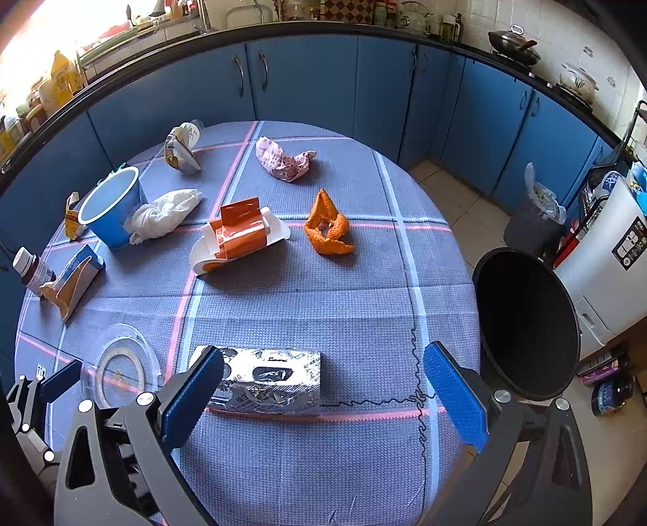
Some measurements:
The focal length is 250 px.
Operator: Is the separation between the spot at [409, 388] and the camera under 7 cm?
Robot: Nope
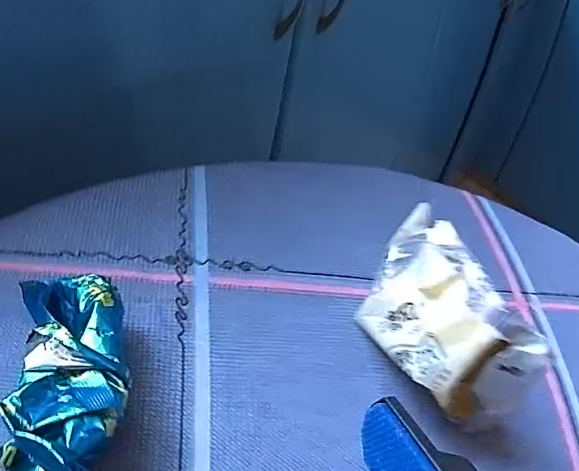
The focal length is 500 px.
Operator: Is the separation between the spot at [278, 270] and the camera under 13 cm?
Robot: Nope
